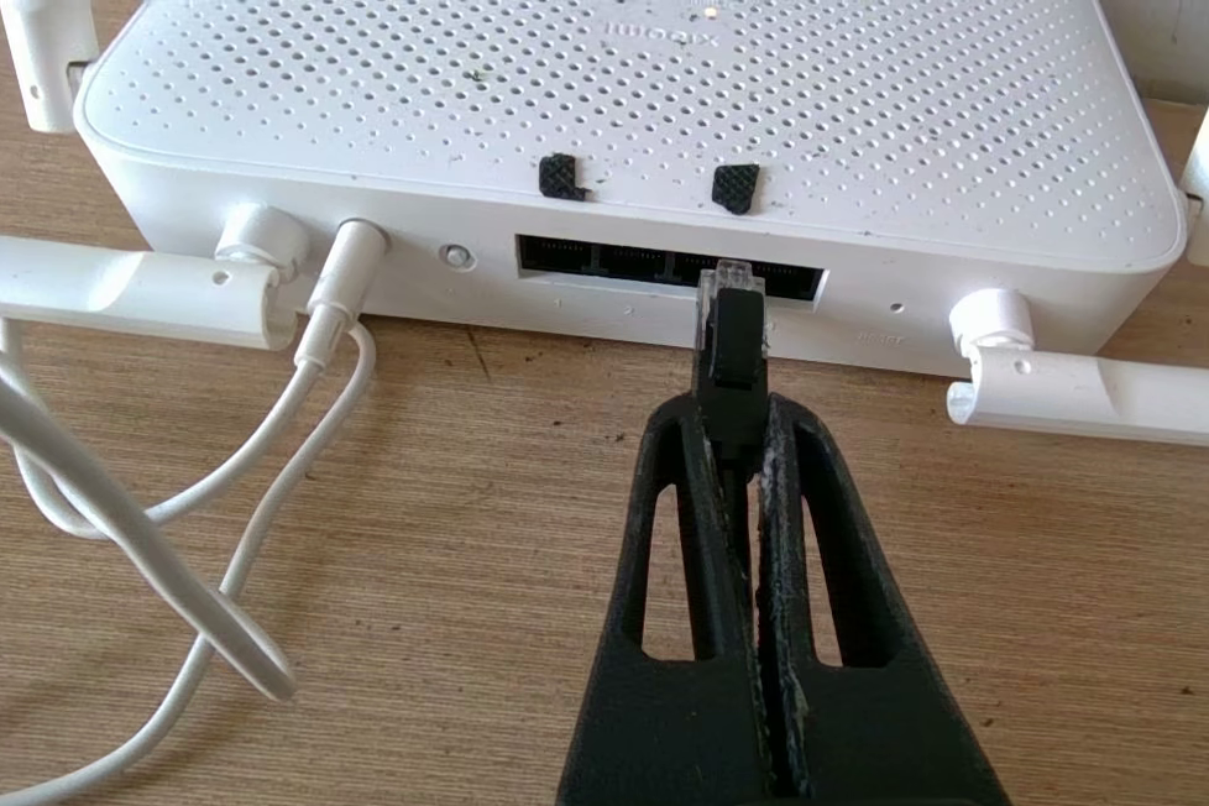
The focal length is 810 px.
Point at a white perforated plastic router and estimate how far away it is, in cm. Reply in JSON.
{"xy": [940, 125], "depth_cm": 15.0}
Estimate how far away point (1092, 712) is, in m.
0.132
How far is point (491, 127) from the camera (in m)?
0.139
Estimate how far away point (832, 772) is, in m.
0.071
